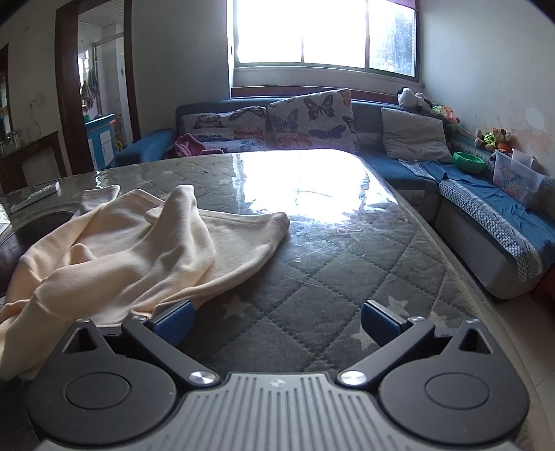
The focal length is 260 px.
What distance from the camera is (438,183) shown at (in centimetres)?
145.4

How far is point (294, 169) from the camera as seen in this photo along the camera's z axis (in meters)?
0.47

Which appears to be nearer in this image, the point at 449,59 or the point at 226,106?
the point at 226,106

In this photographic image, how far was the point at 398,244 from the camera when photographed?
0.26 meters

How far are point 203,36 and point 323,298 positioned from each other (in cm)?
229.4

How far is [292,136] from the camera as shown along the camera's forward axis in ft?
6.18

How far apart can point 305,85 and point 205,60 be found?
1327mm

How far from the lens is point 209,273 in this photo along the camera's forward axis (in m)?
0.21

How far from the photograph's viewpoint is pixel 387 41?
8.263 ft

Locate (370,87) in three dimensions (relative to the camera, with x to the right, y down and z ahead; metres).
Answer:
(1.184, -1.937, 2.741)

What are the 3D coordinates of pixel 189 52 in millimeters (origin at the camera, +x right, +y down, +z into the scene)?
(-740, -1539, 1629)

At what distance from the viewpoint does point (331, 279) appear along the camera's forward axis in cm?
21.7

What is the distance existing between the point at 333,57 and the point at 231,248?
3373 mm

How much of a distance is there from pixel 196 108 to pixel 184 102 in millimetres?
175

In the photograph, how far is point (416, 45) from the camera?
251.2 cm

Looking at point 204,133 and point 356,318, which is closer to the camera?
point 356,318

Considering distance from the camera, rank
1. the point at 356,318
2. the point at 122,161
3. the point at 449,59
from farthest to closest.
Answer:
1. the point at 449,59
2. the point at 122,161
3. the point at 356,318

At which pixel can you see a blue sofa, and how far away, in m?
(468, 180), 1.512 m
